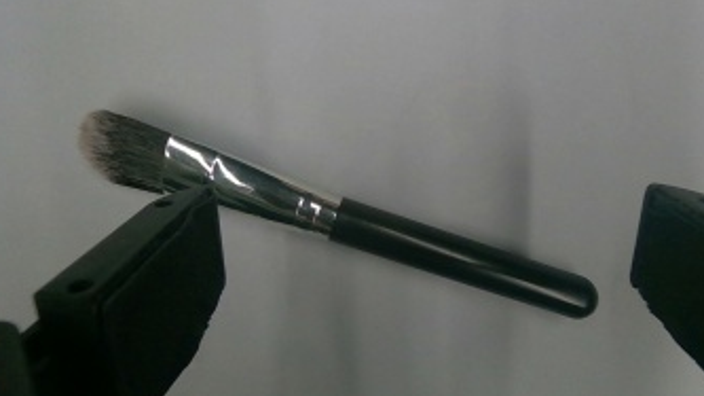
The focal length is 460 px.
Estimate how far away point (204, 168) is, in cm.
12.2
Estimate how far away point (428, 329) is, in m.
0.134
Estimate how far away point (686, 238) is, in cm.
7.9
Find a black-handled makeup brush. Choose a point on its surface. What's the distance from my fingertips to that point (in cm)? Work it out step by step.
Where the fingertips would meet: pixel (422, 200), depth ≈ 11.2 cm
Black-handled makeup brush: pixel (362, 227), depth ≈ 12.0 cm
Ahead = object depth - fingertip depth = 12.0 - 11.2 = 0.8 cm
Right of the fingertips ≈ -1.5 cm
Down from the fingertips ≈ 0.8 cm
Distance = √(ahead² + right² + down²) = √(0.8² + (-1.5)² + 0.8²) = 1.9 cm
